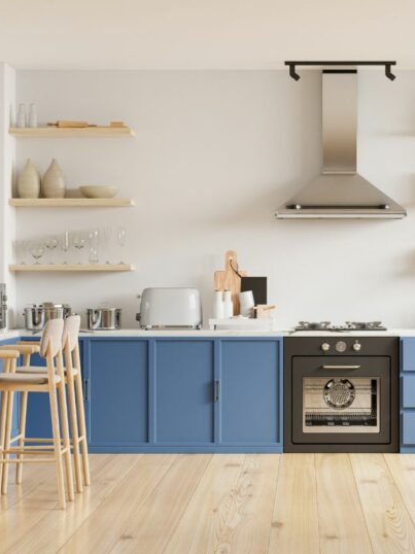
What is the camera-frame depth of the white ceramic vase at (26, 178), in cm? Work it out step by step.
Opposite edges: (28, 158), (28, 198)
Real size across the line of sight ≈ 27.7 cm
Size in pixels = 198 - 158 = 40 px
Focal length ≈ 970 px
Distance from the camera = focal length * real size / size in pixels = 970 * 27.7 / 40 = 671.7 cm
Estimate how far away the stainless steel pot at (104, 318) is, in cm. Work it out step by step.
Opposite edges: (86, 318), (121, 318)
Real size across the line of sight ≈ 23.7 cm
Size in pixels = 121 - 86 = 35 px
Distance from the camera = focal length * real size / size in pixels = 970 * 23.7 / 35 = 656.8 cm
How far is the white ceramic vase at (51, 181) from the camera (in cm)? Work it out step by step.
Opposite edges: (53, 158), (55, 198)
Real size across the line of sight ≈ 27.9 cm
Size in pixels = sqrt((55 - 53)^2 + (198 - 158)^2) = 40 px
Distance from the camera = focal length * real size / size in pixels = 970 * 27.9 / 40 = 676.6 cm
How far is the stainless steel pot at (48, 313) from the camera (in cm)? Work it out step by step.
Opposite edges: (24, 320), (72, 312)
Real size across the line of sight ≈ 33.0 cm
Size in pixels = sqrt((72 - 24)^2 + (320 - 312)^2) = 49 px
Distance from the camera = focal length * real size / size in pixels = 970 * 33.0 / 49 = 653.3 cm
